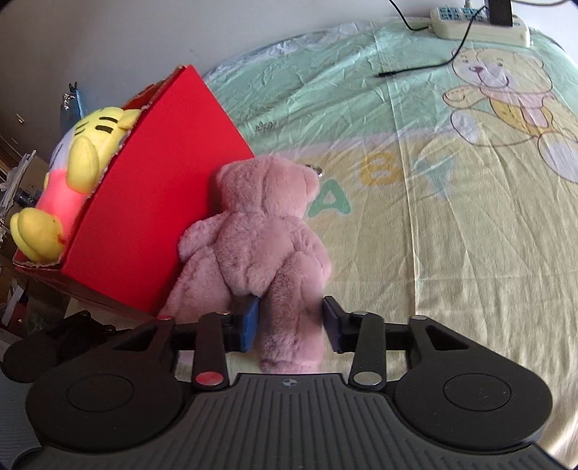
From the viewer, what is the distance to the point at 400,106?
9.16 inches

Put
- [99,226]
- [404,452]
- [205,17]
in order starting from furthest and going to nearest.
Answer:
[205,17] > [99,226] > [404,452]

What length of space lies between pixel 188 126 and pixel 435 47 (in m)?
0.339

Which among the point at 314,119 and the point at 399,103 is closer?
the point at 399,103

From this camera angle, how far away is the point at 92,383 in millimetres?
44

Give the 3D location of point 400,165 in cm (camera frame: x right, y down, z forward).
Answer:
(8.7, -5.6, 19.9)

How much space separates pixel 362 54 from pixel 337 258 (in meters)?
0.309

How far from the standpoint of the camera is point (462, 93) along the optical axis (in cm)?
21.0

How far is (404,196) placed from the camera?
184 mm

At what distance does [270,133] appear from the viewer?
287 millimetres

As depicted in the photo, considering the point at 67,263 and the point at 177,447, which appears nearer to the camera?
the point at 177,447

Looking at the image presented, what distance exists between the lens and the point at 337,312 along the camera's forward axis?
107mm

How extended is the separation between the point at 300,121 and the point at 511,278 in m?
0.247

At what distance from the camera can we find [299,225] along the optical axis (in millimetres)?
171

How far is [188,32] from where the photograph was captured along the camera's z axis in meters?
0.458

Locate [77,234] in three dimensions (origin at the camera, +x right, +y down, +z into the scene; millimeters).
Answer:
(-106, 0, 103)

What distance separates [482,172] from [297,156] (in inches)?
6.61

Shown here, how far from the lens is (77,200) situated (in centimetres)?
16.6

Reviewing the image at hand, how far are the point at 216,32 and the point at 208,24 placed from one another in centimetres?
2.8

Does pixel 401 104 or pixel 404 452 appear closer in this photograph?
pixel 404 452

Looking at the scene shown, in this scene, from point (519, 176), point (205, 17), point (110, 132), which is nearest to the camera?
point (519, 176)

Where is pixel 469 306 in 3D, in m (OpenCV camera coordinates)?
(0.104, 0.042, 0.129)

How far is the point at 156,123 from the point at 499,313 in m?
0.245
